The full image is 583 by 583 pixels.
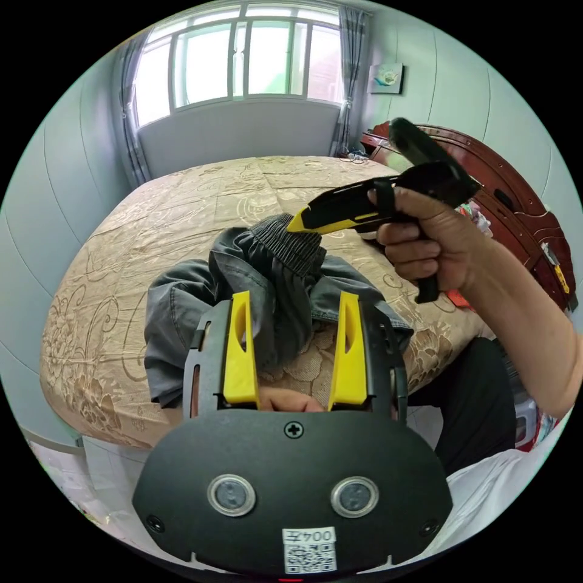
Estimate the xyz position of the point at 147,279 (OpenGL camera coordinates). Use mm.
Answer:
(-405, 46, -376)

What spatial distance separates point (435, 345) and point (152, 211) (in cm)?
120.0

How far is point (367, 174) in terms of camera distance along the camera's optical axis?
3.559ft

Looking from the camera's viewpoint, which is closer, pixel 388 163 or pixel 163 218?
pixel 163 218

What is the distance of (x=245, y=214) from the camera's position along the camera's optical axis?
0.575 m

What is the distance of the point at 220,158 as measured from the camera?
1529 mm

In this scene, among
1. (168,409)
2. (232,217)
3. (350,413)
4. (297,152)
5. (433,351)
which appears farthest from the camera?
(297,152)

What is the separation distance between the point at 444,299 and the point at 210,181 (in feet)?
4.047

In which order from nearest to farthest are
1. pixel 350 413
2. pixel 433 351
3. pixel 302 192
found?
pixel 350 413 → pixel 433 351 → pixel 302 192

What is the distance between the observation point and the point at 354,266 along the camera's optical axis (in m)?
0.444

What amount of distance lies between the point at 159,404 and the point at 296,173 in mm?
1190

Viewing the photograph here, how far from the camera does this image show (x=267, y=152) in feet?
5.347

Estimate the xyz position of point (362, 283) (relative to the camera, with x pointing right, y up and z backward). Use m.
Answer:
(0.146, 0.027, -0.339)

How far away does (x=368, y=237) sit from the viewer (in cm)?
48.1

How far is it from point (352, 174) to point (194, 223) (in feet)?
3.648

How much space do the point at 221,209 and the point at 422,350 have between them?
30.92 inches

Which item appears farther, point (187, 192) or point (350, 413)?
point (187, 192)

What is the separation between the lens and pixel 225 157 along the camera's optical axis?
1534mm

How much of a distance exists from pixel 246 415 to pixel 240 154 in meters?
2.369

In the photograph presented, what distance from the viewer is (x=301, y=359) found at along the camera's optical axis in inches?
11.09

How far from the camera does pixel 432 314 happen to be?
1.144 ft

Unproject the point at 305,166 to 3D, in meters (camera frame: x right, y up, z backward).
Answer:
(0.096, 0.935, -1.028)

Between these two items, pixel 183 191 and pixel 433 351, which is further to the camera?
pixel 183 191
